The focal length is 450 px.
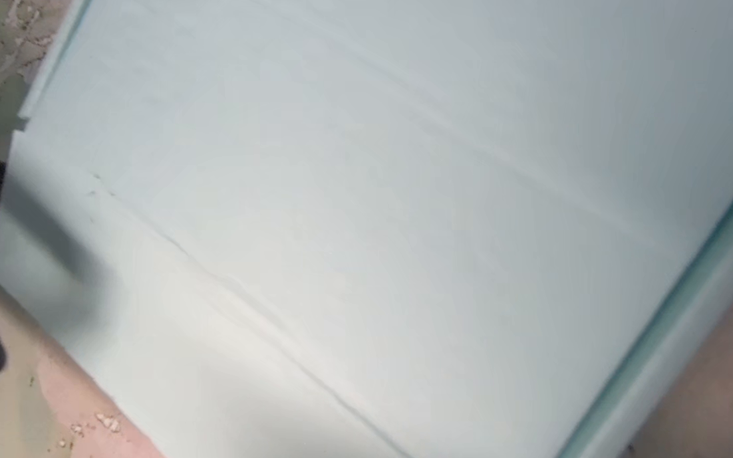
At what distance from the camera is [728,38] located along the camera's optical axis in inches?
3.02

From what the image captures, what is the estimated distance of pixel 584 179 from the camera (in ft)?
0.26

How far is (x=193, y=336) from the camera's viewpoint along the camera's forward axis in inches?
3.91

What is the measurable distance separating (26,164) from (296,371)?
9.4 cm

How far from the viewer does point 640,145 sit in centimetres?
7.7

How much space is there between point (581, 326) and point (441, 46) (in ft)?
0.18

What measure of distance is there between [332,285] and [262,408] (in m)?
0.03

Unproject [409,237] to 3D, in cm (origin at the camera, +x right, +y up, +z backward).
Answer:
(0.8, -0.2, -8.6)

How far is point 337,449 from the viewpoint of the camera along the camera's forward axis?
83 mm

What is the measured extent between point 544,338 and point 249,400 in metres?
0.06

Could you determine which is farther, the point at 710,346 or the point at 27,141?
the point at 27,141

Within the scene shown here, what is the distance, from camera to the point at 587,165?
0.08 meters

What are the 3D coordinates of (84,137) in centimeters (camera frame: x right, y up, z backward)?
(-7.0, 2.0, -11.9)

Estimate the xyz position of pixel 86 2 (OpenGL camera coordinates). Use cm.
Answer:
(-7.1, 5.2, -12.7)

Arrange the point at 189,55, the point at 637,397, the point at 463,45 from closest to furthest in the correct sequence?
1. the point at 637,397
2. the point at 463,45
3. the point at 189,55

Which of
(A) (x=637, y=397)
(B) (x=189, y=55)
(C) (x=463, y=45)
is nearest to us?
(A) (x=637, y=397)

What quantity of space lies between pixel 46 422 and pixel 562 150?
19.0 centimetres

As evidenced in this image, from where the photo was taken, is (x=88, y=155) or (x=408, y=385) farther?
(x=88, y=155)

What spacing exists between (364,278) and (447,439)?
32mm

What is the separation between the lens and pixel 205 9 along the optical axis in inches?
4.49

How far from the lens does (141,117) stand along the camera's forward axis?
114 millimetres

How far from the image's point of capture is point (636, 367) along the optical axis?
0.228 feet

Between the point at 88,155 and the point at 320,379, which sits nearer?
the point at 320,379
